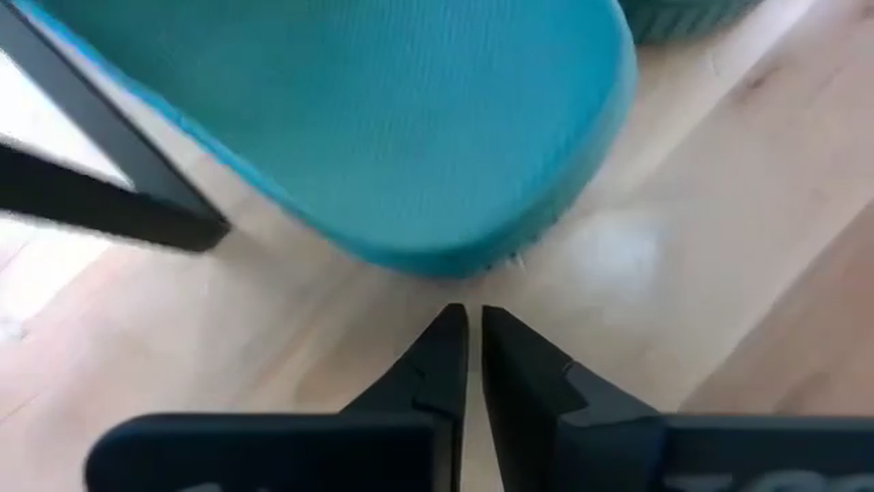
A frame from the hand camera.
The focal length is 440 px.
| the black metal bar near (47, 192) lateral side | Left |
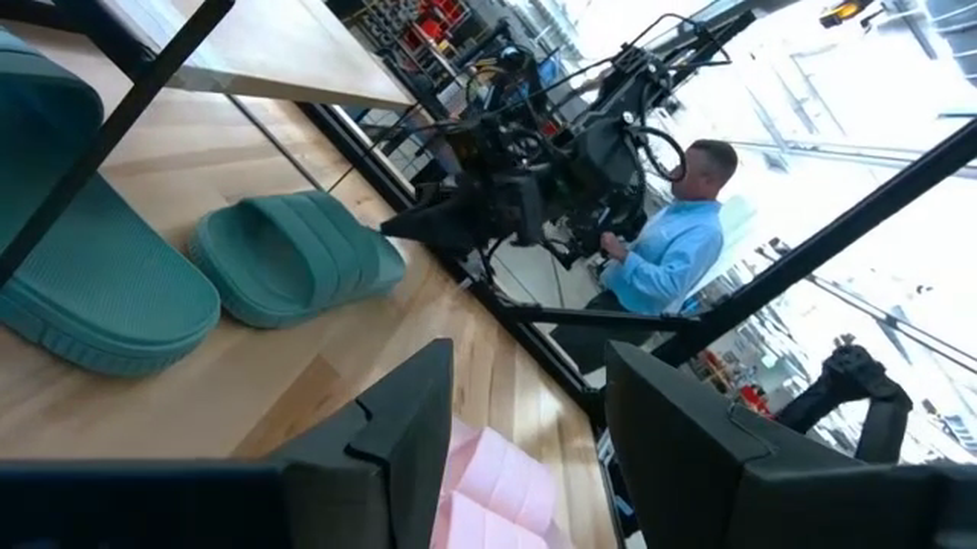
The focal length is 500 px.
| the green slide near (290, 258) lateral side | Left |
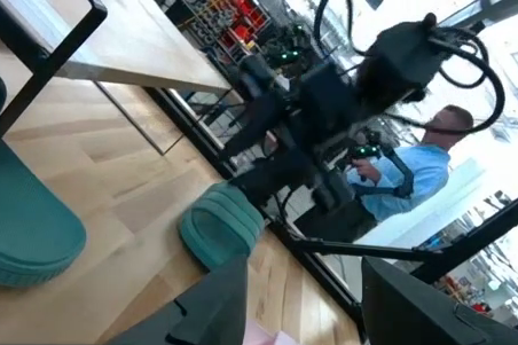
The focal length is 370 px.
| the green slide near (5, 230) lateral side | Left |
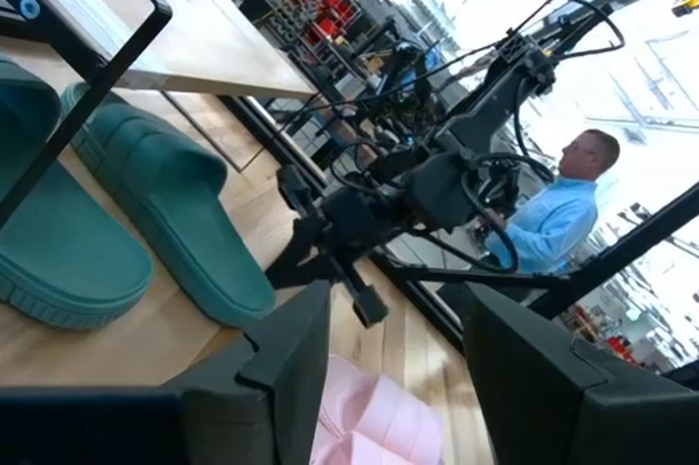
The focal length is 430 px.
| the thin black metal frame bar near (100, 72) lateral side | Left |
